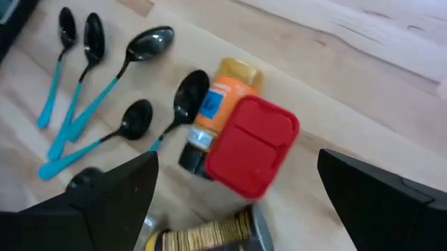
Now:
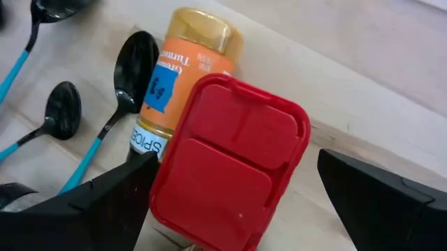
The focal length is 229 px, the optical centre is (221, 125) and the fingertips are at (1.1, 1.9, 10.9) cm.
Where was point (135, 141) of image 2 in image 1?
[191, 138]
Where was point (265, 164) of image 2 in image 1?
[272, 143]
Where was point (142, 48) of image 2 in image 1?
[199, 80]
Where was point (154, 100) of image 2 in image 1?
[207, 111]
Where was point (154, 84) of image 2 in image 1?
[207, 103]
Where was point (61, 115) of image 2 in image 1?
[134, 121]
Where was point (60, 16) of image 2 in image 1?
[143, 57]
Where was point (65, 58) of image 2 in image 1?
[141, 84]
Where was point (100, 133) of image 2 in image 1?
[160, 136]
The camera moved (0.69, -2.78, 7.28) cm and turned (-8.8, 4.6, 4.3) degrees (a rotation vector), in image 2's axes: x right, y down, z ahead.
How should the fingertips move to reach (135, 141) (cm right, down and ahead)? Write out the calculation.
Same point in image 1: (191, 138)
Lens distortion: small
Without the rotation = (191, 138) rotated by (8.8, -4.6, -4.3) degrees = (172, 106)
Parallax in x = 172 - 135 = 37 px
Pixels from centre = 172 - 221 = -49 px
Depth = (focal length * move right - pixels from centre * move ahead) / parallax = (229 * 0.69 - (-49) * 7.28) / 37 = (158.01 - (-356.72)) / 37 = 514.73 / 37 = 13.9 cm
Right of the camera = (x - centre x) * depth / focal length = (135 - 221) * 13.9 / 229 = -5.2 cm
Down from the camera = (y - centre y) * depth / focal length = (141 - 125) * 13.9 / 229 = 1.0 cm
From the fingertips = (right, down, depth) - fingertips = (-5.2, 1.0, 13.9) - (1.1, 1.9, 10.9) = (-6.3, -0.9, 3.0) cm
If I closed now, would that point be between the fingertips? no
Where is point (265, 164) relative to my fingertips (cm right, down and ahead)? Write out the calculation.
Same point in image 1: (272, 143)
Lens distortion: small
Without the rotation = (272, 143) rotated by (8.8, -4.6, -4.3) degrees = (253, 105)
Parallax in y = 105 - 164 = -59 px
Pixels from centre = 105 - 125 = -20 px
Depth = (focal length * move down - pixels from centre * move ahead) / parallax = (229 * (-2.78) - (-20) * 7.28) / (-59) = (-636.62 - (-145.6)) / (-59) = -491.02 / (-59) = 8.3 cm
Right of the camera = (x - centre x) * depth / focal length = (265 - 221) * 8.3 / 229 = 1.6 cm
Down from the camera = (y - centre y) * depth / focal length = (164 - 125) * 8.3 / 229 = 1.4 cm
From the fingertips = (right, down, depth) - fingertips = (1.6, 1.4, 8.3) - (1.1, 1.9, 10.9) = (0.5, -0.5, -2.6) cm
If I closed now, would that point be between the fingertips? maybe
